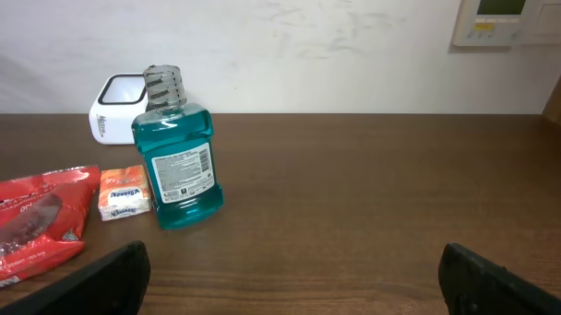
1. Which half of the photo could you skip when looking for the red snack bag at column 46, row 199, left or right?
right
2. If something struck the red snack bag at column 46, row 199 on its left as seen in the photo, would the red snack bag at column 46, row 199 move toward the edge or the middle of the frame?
the middle
